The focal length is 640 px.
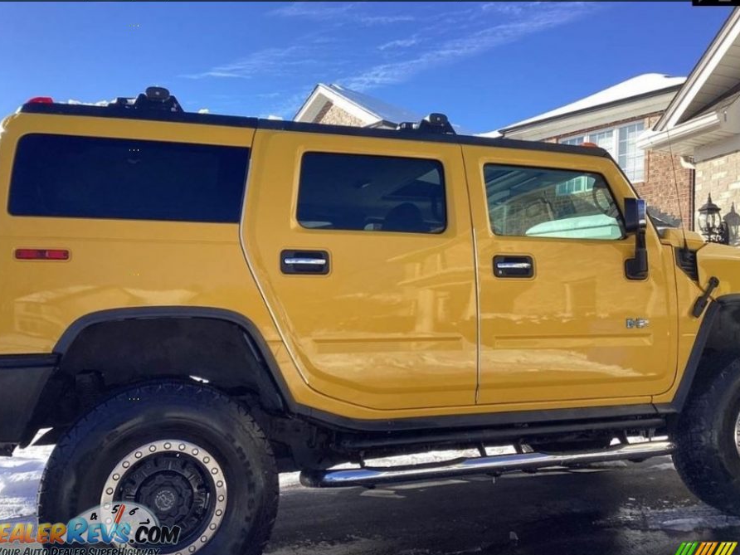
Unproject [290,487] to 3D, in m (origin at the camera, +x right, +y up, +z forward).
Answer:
(-0.61, -1.60, 4.88)

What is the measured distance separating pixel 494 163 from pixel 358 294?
46.0 inches

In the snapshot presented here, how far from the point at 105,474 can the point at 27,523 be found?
4.91 ft

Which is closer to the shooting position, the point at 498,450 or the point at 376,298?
the point at 376,298

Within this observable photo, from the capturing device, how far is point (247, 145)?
130 inches

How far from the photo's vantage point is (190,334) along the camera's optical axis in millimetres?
3178

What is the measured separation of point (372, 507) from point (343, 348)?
5.59 feet

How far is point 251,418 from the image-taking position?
124 inches

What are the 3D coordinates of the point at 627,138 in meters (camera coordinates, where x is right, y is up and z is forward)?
(5.97, 3.21, 14.94)

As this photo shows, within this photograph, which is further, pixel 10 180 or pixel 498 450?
pixel 498 450

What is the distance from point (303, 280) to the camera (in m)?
3.18

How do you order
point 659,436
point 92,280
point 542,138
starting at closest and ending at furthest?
point 92,280 < point 659,436 < point 542,138

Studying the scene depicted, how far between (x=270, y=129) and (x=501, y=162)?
1347mm

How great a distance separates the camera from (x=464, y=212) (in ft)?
11.6

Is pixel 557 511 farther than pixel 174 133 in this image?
Yes

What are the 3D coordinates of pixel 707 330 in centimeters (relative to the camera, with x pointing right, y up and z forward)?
(205, -32, 391)

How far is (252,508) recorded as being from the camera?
9.94ft

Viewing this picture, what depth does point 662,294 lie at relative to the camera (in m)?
3.83

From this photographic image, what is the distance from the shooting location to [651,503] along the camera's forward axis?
14.5ft

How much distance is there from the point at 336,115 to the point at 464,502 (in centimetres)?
1694

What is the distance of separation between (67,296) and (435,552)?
93.6 inches

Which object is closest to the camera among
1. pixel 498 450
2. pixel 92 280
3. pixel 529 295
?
pixel 92 280

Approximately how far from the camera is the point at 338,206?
3.41 m
